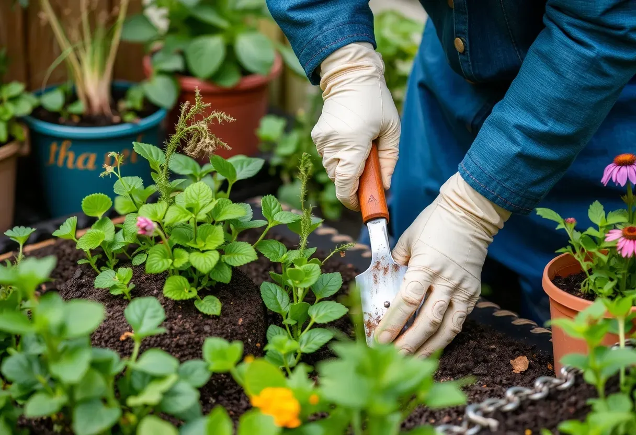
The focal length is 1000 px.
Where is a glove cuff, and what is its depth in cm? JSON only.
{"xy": [474, 204], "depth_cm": 118.2}
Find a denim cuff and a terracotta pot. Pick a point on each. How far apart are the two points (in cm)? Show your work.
Denim cuff: at (494, 186), depth: about 115.4 cm
Terracotta pot: at (229, 103), depth: about 185.3 cm
Offset across the image: about 40.9 cm
Depth offset = 185.3 - 115.4 = 69.9 cm
Straight-line distance = sqrt(offset across the image^2 + depth offset^2) = sqrt(40.9^2 + 69.9^2) = 81.0 cm
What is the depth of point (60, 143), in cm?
167.5
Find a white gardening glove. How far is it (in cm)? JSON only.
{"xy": [441, 268], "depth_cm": 117.8}
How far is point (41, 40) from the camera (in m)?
1.851
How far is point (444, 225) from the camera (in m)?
1.195
